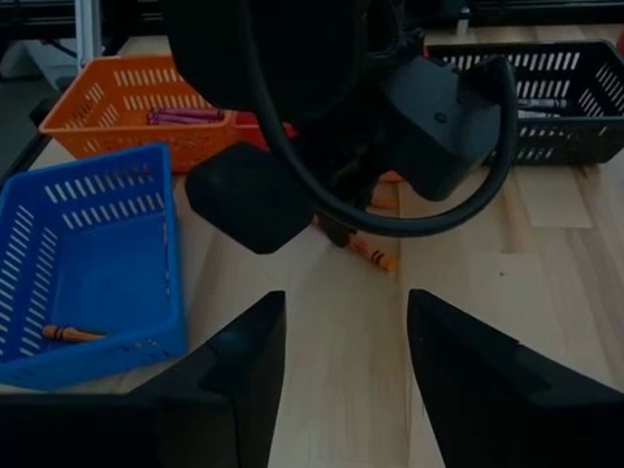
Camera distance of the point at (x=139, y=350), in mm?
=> 221 millimetres.
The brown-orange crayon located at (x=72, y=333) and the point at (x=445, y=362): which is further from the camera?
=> The brown-orange crayon located at (x=72, y=333) is farther.
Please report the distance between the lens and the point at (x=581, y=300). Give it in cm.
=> Estimated at 26.1 centimetres.
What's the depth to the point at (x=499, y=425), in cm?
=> It's roughly 6.4 centimetres from the lens.
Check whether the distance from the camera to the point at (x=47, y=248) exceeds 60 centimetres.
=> No.
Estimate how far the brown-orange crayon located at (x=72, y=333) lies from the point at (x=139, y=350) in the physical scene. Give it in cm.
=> About 7.2 centimetres apart.
